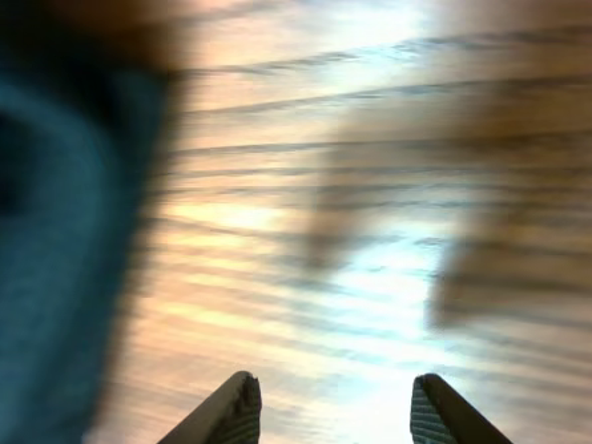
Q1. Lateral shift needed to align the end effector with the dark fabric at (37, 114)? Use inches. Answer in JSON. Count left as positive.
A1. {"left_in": 2.8}

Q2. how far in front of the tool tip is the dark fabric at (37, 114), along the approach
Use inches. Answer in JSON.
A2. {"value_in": 1.3}

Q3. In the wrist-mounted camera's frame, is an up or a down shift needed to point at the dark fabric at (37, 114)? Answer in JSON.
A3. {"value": "up"}

